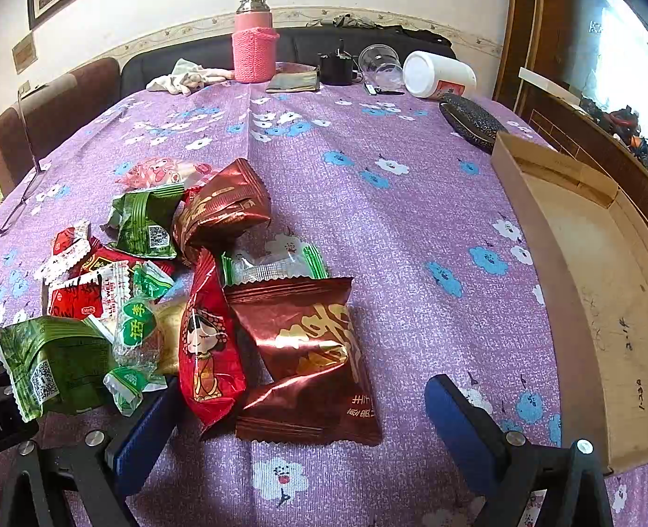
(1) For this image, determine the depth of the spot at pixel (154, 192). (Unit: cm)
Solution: 15.1
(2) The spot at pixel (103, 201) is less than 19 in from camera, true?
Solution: yes
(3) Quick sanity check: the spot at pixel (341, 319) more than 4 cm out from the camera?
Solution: yes
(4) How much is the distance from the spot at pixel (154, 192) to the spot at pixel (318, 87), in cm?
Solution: 36.3
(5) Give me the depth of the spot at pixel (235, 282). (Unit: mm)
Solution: 121
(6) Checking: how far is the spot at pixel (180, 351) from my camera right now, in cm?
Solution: 9.2
